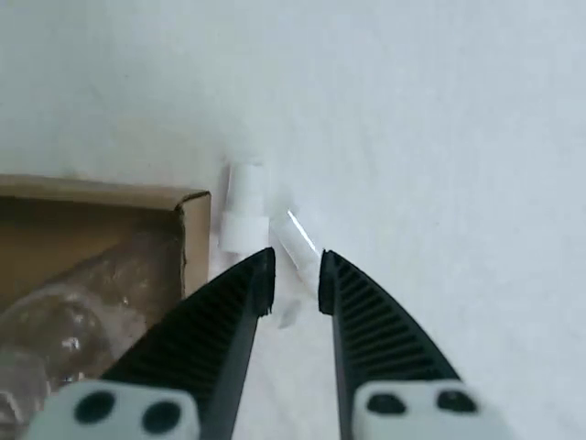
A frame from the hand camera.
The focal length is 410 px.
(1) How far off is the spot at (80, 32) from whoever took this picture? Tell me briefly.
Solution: Approximately 20.7cm.
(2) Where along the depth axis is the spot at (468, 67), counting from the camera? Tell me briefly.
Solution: Somewhere near 20.8cm.
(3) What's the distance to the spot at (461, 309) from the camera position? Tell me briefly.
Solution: Estimated at 21.7cm.
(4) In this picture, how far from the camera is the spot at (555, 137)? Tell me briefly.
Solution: I'd estimate 21.1cm.
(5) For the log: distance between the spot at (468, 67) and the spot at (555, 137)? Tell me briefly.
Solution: They're about 5.7cm apart.
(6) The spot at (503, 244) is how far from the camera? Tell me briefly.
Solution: I'd say 21.4cm.
